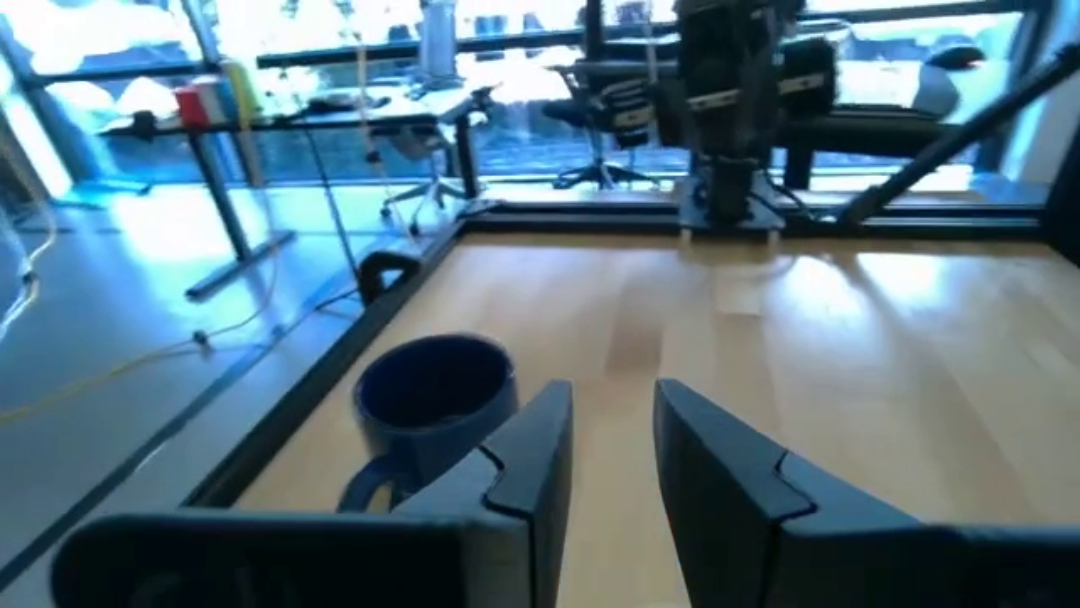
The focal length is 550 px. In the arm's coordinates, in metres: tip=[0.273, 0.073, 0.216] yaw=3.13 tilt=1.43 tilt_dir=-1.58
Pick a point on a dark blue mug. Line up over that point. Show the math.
Dark blue mug: pixel (436, 389)
Spot straight below the gripper: below the image
Offset right in the image ≈ -0.104 m
Offset up in the image ≈ 0.252 m
Image right, in the arm's axes = (cos(yaw), sin(yaw)) = (cos(3.13), sin(3.13)) = (-1.000, 0.012)
Image up, in the arm's axes = (-sin(yaw), cos(yaw)) = (-0.012, -1.000)
Move = offset right × image right + offset up × image up = -0.104 × (-1.000, 0.012) + 0.252 × (-0.012, -1.000) = (0.101, -0.253) m
New position = tip + move = (0.273, 0.073) + (0.101, -0.253) = (0.374, -0.180) m
Length of the move = √(0.101² + (-0.253)²) = 0.272 m
Lined up before moving (within 0.02 m)? 0.272 ≥ 0.02, so no
